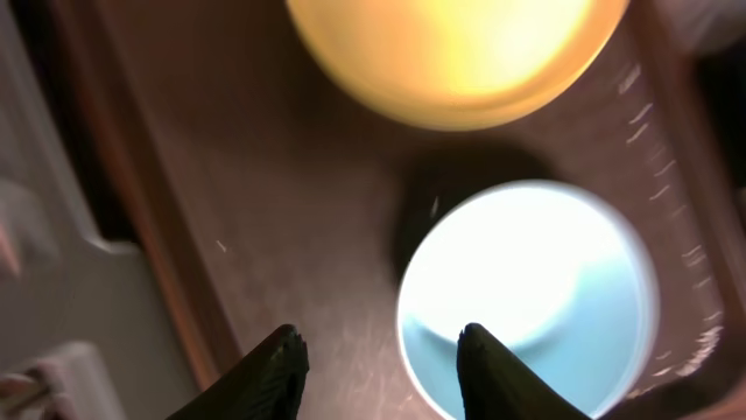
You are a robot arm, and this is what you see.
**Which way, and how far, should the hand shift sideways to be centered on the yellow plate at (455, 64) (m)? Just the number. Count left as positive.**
-0.044

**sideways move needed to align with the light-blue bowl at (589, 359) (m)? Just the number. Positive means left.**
-0.112

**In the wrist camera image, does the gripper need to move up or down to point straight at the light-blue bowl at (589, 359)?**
down

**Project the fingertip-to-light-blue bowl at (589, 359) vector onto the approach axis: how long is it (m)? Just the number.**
0.072

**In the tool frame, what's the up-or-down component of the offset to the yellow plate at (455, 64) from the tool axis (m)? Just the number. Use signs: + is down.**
-0.053

